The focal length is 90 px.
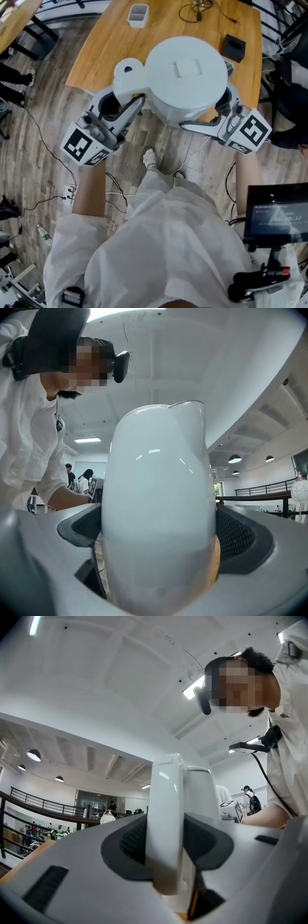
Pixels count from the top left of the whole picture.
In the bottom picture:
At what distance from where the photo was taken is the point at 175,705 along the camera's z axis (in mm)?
2148

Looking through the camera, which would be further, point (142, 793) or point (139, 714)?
point (142, 793)

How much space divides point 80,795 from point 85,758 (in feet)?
9.449

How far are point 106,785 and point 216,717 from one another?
7182mm

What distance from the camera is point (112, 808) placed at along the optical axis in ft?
16.015

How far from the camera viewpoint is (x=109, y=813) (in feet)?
2.398

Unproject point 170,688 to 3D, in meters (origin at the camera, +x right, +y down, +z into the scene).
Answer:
(0.364, -2.018, 1.761)

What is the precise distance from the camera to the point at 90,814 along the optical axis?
17.021 ft

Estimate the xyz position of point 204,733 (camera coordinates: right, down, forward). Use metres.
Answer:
(1.718, -1.272, 2.729)

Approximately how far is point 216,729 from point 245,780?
262.0cm

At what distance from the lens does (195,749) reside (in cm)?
347.4

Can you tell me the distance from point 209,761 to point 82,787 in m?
7.832

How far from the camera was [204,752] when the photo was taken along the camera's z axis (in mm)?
3566

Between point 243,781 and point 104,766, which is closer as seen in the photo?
point 243,781

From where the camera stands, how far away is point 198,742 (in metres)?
3.121

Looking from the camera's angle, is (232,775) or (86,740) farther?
(232,775)

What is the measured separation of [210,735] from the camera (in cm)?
275.7
